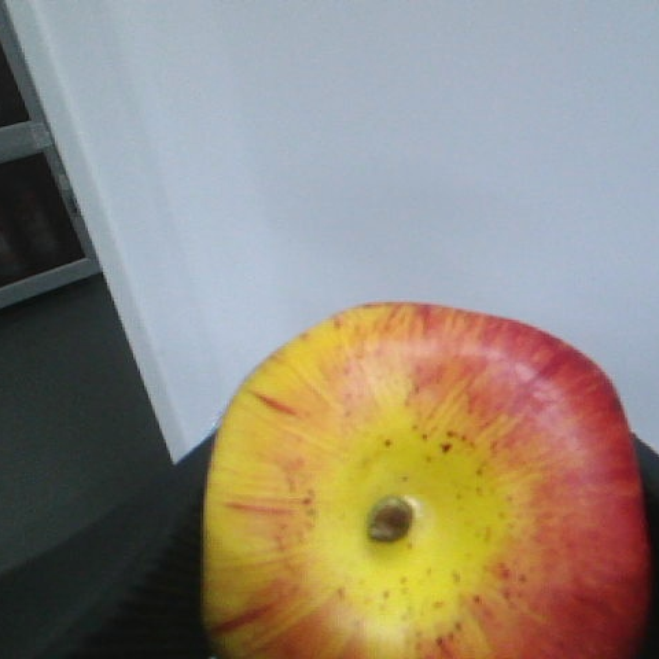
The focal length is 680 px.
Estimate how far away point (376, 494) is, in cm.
8.7
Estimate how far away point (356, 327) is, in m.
0.096
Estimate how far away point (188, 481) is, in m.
0.091
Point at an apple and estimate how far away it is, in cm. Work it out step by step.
Position in the image: (423, 493)
Opposite edges: (207, 481), (639, 481)
Apparent size = 639 − 207 = 432 px
Actual size ≈ 5.6 cm
Depth = focal length × actual size / apparent size = 680 × 5.6 / 432 = 8.8 cm
